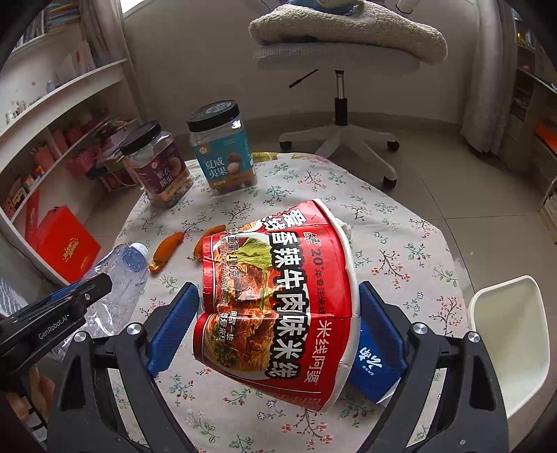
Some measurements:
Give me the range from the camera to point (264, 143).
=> ~42.2 in
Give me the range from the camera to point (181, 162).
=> ~15.7 in
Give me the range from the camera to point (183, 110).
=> ~42.7 in
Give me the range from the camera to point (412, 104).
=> ~37.3 in
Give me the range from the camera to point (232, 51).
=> ~32.8 in
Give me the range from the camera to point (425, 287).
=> ~8.8 in
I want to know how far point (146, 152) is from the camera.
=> ~12.5 in
